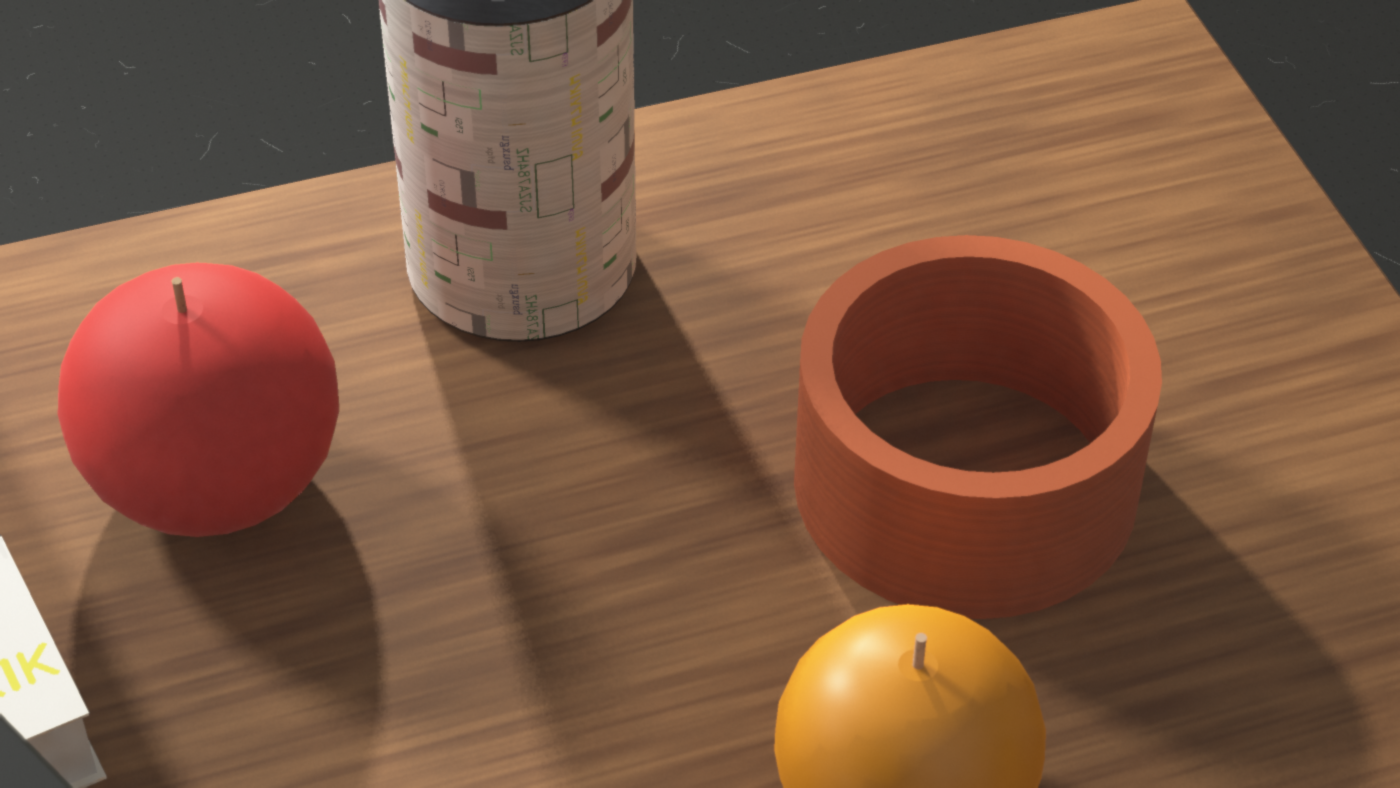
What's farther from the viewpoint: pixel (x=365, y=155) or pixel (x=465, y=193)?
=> Pixel (x=365, y=155)
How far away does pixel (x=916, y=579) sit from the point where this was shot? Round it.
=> About 67cm
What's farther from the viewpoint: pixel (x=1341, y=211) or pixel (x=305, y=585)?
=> Pixel (x=1341, y=211)
